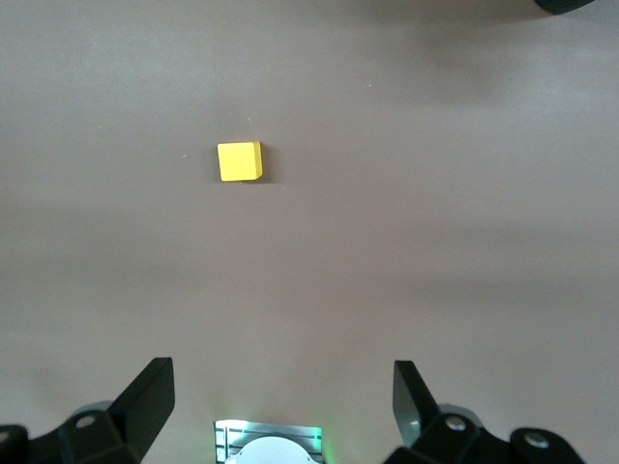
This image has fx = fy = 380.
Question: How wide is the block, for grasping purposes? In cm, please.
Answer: 5.9 centimetres.

